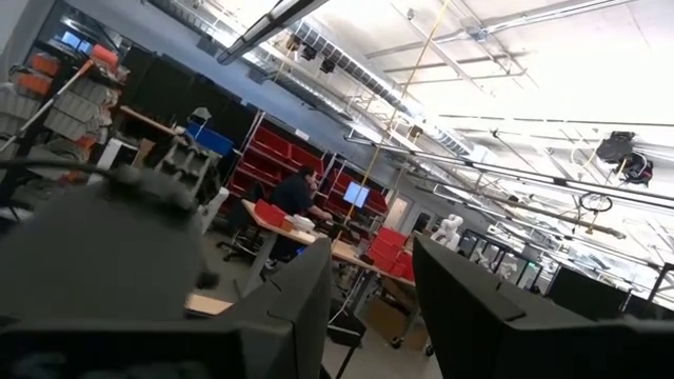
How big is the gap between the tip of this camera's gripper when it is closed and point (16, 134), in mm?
2605

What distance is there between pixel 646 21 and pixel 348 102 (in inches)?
132.07

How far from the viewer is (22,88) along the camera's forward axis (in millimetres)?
1916

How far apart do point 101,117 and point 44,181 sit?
21.15 inches

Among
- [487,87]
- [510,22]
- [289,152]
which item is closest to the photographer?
[510,22]

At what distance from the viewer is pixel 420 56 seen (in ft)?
11.371

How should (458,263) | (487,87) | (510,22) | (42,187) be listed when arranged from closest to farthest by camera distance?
1. (458,263)
2. (42,187)
3. (510,22)
4. (487,87)

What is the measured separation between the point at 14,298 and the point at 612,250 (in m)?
5.612

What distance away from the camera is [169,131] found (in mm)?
3633

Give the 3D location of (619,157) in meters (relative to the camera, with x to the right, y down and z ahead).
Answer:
(2.803, -0.342, 3.366)

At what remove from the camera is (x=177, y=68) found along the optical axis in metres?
3.740

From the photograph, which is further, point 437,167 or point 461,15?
point 437,167

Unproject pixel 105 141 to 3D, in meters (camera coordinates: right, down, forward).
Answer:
(-1.645, -0.354, 2.392)

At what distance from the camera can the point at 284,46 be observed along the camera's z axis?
14.530 ft

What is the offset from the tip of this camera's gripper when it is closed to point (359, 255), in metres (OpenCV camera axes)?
(0.171, 0.528, 2.826)

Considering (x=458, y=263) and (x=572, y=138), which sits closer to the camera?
(x=458, y=263)

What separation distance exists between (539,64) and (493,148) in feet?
6.633

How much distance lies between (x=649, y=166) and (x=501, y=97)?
5.205 ft

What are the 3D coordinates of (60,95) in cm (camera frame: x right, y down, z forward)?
(-162.0, -56.2, 196.9)

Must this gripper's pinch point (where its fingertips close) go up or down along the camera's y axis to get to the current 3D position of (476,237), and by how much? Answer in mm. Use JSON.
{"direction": "down", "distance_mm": 656}

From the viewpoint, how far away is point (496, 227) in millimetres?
5015

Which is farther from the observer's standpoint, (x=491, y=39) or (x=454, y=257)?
(x=491, y=39)

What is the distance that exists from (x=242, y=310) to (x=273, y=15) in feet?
10.342

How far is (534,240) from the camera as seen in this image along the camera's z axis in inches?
188.16

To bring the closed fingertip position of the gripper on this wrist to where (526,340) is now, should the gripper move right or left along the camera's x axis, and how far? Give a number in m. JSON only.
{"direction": "right", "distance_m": 0.018}

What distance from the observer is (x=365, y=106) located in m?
4.970

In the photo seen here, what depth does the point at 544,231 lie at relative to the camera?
4695mm
